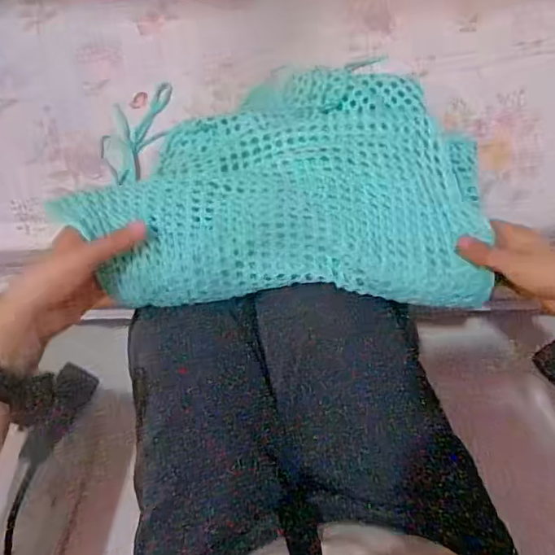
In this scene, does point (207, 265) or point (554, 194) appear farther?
point (554, 194)

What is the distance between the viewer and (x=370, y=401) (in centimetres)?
51.3

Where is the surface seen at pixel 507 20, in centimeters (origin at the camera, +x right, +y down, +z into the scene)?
(26.2, -29.2, 59.3)

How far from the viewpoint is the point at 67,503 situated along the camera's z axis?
31.73 inches

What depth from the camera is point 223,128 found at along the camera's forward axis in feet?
1.667

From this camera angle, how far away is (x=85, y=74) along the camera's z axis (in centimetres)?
57.5

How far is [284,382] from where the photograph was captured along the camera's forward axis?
1.674 feet

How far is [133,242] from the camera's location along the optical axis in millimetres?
444

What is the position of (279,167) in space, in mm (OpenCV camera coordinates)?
(2, -99, 470)

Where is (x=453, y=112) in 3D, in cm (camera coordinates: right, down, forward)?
(18.9, -17.7, 55.8)

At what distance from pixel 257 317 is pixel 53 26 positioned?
0.405 metres

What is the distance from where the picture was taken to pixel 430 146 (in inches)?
18.67

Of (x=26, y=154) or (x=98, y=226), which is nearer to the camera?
(x=98, y=226)

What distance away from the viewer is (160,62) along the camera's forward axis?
1.901 ft

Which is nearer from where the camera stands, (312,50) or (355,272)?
(355,272)

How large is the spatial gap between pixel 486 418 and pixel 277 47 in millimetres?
692

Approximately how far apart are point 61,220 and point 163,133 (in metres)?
0.169

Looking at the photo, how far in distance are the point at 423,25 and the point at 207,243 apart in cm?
36.7

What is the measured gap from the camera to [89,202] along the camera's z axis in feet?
1.483

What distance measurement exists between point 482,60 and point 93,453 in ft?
2.621

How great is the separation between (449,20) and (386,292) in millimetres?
345
